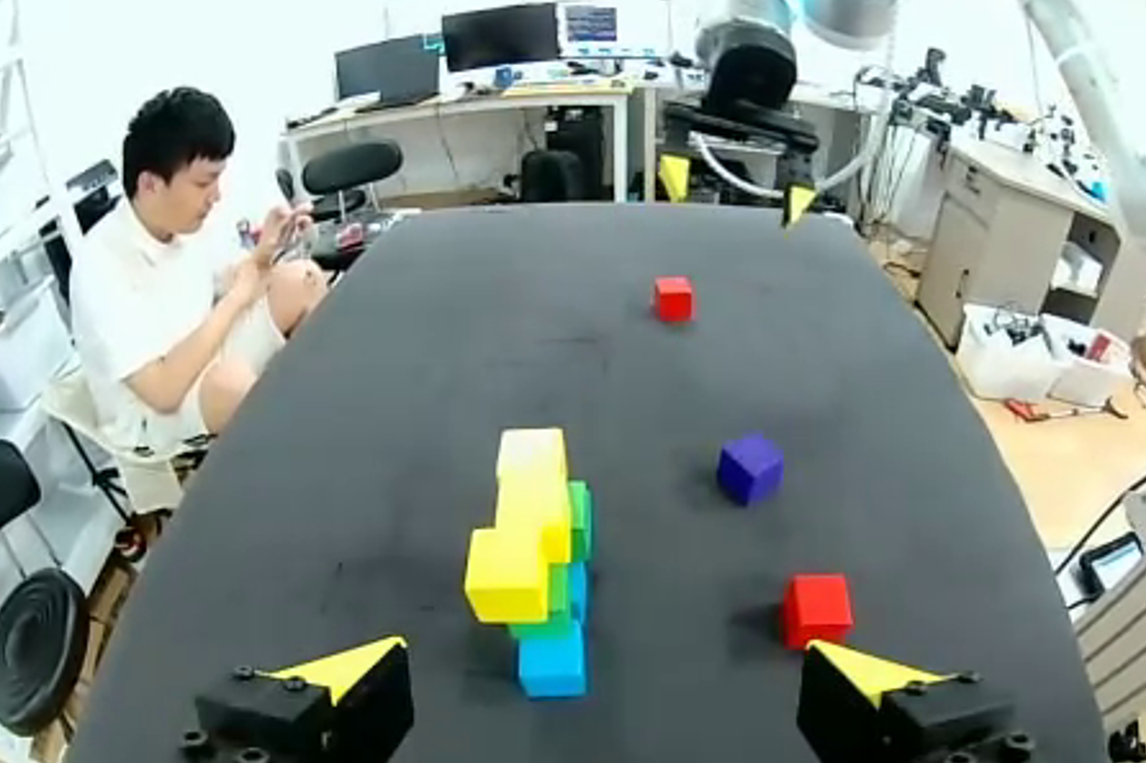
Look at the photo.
Q1. If the camera were centred on the red cube at <815, 599> and should pan to centre the yellow cube at <507, 574>, which pan direction would be an error, right or left?
[A] left [B] right
A1. [B] right

Q2. First claim: the yellow cube at <507, 574> is closer to the camera than the purple cube at <751, 466>. Second claim: the purple cube at <751, 466> is closer to the camera than the yellow cube at <507, 574>. Which should be accepted, the first claim or the second claim?
[A] the first claim [B] the second claim
A2. [A] the first claim

Q3. If you swept your eyes up from the bottom edge of the picture, which of the purple cube at <751, 466> or the blue cube at <553, 656> would you come to first?
[A] the purple cube [B] the blue cube
A3. [B] the blue cube

Q4. Scanning this photo from top to bottom, which of the purple cube at <751, 466> or the blue cube at <553, 656> do you reach last?
[A] the purple cube [B] the blue cube
A4. [B] the blue cube

Q5. Which of the red cube at <815, 599> or the blue cube at <553, 656> would a right-to-left scan of the image pass over second?
[A] the red cube [B] the blue cube
A5. [B] the blue cube

Q6. Would a depth camera at this viewpoint give the purple cube at <751, 466> a greater depth reading than the yellow cube at <507, 574>?
[A] yes [B] no
A6. [A] yes

